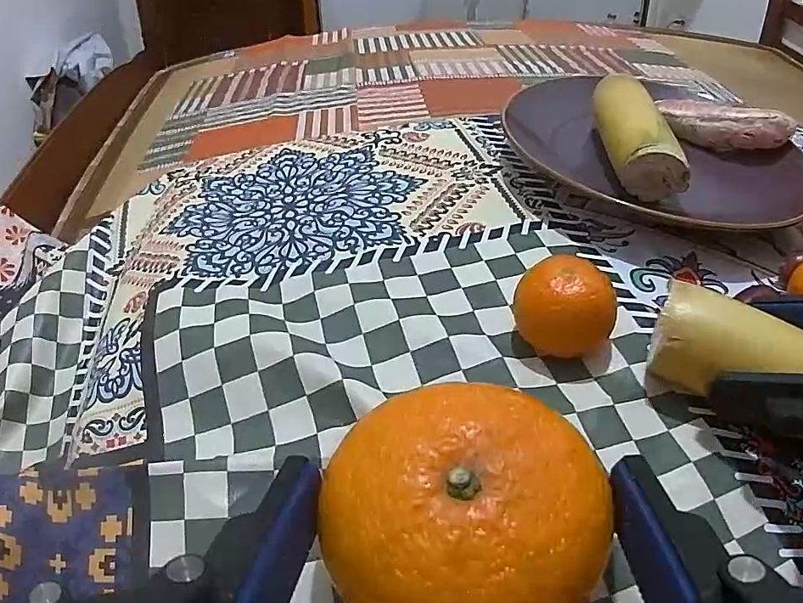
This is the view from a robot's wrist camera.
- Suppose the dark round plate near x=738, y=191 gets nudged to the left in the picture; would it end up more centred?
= yes
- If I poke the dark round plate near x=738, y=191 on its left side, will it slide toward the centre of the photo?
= no
